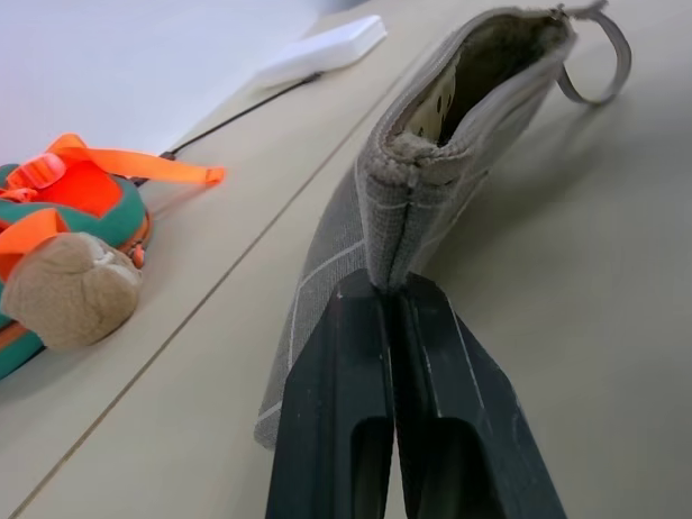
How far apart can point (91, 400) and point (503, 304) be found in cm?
21.8

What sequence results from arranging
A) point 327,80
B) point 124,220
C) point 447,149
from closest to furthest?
1. point 447,149
2. point 124,220
3. point 327,80

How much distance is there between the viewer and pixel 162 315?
0.270 meters

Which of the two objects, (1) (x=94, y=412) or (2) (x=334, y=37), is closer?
(1) (x=94, y=412)

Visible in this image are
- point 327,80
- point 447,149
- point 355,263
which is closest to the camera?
point 447,149

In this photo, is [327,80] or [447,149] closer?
[447,149]

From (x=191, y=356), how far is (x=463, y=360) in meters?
0.191

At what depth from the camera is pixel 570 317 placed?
0.447 ft

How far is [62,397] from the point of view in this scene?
9.99 inches

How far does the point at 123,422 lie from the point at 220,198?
0.648 feet

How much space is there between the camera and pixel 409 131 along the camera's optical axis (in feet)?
0.250

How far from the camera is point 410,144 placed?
7.0 cm

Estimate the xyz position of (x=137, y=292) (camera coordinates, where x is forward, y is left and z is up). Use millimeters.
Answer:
(287, 135, -21)

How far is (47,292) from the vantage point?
256 mm

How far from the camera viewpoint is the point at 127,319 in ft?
0.939

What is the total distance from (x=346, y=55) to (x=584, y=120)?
1.073ft

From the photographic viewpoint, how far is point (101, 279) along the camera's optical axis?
267mm

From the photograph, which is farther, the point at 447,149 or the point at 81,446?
the point at 81,446

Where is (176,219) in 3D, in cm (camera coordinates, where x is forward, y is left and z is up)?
(37.1, 14.1, 3.4)

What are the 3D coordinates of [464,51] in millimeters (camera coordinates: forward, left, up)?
(101, -27, 48)

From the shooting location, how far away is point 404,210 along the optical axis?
0.069m

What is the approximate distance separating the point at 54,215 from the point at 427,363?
286 mm

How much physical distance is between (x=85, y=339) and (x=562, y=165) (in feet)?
0.928
